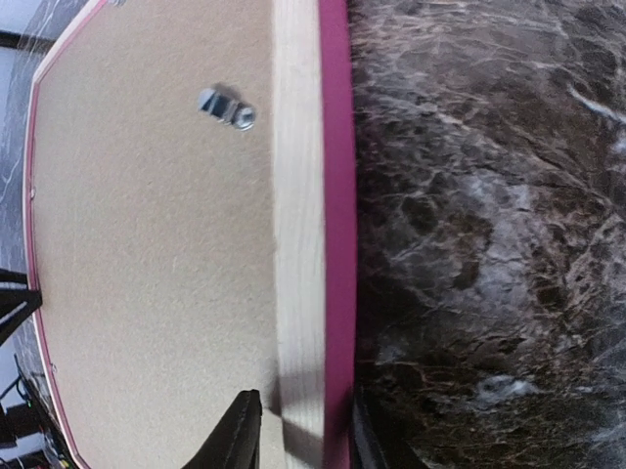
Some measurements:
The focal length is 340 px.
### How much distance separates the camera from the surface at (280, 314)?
The surface at (280, 314) sits about 0.089 m away.

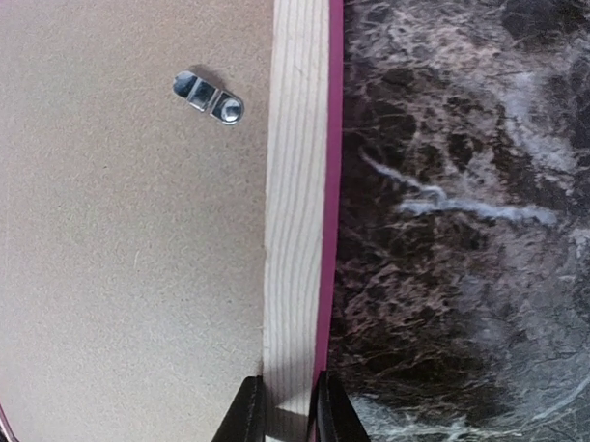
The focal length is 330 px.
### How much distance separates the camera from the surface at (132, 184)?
The surface at (132, 184) sits about 0.117 m away.

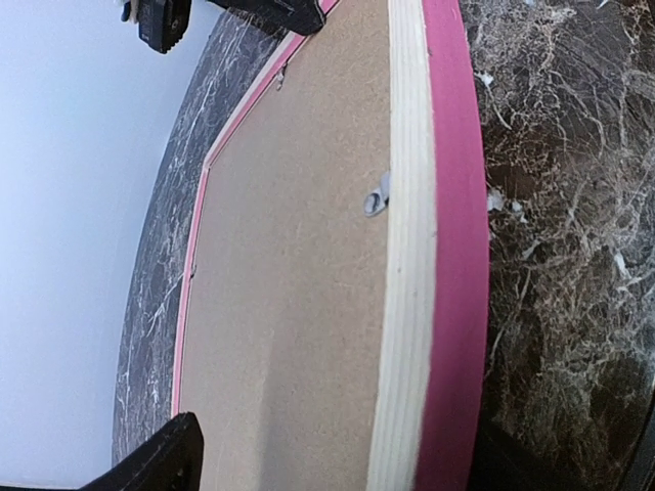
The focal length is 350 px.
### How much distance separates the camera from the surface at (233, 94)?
The surface at (233, 94) sits about 0.421 m away.

